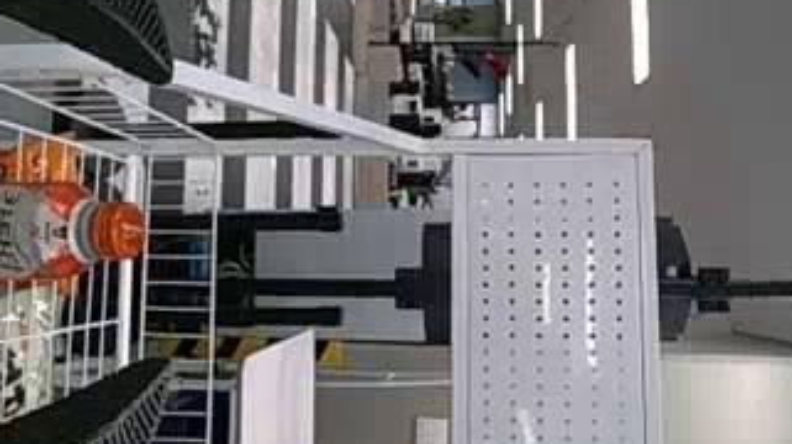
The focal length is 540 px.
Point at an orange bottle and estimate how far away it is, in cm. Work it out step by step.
Position in the image: (25, 230)
Opposite edges: (41, 183), (41, 277)
Span in the image = 277 - 183 = 94 px
True span ≈ 5.9 cm
Distance from the camera = focal length × true span / span in the image = 540 × 5.9 / 94 = 33.9 cm
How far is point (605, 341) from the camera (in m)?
0.504
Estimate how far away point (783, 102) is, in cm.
238.4
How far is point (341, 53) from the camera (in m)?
5.642
